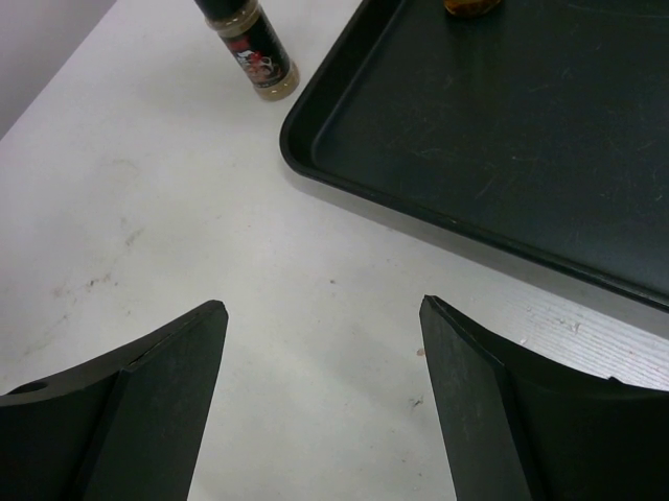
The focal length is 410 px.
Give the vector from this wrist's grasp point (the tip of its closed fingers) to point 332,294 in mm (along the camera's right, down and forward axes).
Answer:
(3, 6, 109)

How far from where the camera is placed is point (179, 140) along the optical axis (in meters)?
0.363

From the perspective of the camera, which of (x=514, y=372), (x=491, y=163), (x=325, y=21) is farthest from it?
(x=325, y=21)

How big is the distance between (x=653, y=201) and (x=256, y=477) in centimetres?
26.5

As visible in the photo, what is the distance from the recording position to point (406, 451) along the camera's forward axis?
21.2 cm

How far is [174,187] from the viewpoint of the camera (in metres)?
0.343

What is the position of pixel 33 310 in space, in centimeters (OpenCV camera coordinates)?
(-25.7, 4.8, 34.5)

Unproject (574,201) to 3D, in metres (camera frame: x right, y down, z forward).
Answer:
(0.134, -0.029, 0.229)

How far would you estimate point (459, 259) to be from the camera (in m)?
0.240

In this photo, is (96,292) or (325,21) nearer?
(96,292)

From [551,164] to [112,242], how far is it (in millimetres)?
334

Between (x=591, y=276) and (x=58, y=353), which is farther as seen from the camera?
(x=58, y=353)

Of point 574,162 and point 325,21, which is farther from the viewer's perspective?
point 325,21

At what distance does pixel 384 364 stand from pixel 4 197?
437 millimetres

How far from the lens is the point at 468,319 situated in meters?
0.117

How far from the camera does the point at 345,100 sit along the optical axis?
0.314 m

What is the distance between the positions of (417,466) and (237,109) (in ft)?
0.989

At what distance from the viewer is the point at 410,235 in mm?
256

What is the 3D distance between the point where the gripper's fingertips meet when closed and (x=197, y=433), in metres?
0.057

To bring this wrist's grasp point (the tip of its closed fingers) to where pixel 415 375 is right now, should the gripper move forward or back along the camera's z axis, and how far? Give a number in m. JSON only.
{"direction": "forward", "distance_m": 0.075}

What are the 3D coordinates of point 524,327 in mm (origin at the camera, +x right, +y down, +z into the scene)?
(99, 38, 215)

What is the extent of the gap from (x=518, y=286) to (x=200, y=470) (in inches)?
8.46

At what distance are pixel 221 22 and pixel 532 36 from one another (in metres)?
0.213

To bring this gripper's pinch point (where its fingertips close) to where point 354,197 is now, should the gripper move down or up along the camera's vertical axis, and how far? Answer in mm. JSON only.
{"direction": "up", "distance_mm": 57}

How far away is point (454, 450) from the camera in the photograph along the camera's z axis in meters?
0.110

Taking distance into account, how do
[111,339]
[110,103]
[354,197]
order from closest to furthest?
1. [354,197]
2. [111,339]
3. [110,103]

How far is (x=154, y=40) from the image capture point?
17.26 inches
